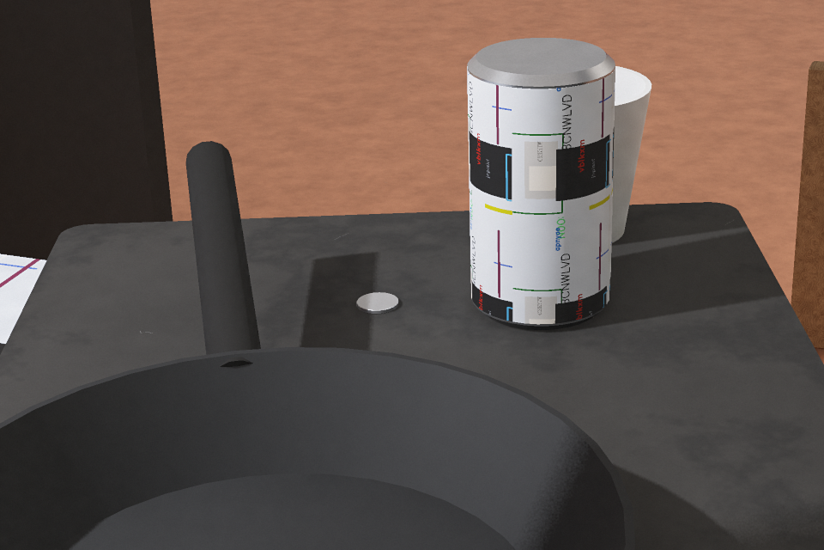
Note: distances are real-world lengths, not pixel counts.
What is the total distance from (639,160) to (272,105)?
914 mm

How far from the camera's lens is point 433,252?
2.630ft

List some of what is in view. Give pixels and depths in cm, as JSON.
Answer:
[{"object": "coin", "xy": [378, 302], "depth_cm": 74.3}]

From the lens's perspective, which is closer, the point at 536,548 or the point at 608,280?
the point at 536,548

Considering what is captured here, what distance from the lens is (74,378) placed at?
0.687 metres

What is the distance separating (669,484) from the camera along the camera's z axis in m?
0.593

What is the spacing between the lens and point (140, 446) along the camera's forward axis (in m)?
0.589

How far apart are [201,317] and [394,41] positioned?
11.219 feet

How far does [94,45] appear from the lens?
84.52 inches

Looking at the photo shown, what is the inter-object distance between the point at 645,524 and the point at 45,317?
324mm

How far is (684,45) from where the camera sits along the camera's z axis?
397.6 cm

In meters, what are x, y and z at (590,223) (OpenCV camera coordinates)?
(0.080, -0.023, 0.697)

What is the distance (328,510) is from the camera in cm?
57.7

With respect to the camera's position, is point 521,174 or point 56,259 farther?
point 56,259

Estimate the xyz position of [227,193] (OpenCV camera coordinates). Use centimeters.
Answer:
(-8.4, -3.7, 70.6)

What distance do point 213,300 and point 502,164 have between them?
0.468ft

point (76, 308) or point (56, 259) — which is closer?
point (76, 308)

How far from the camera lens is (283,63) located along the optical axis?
12.965ft
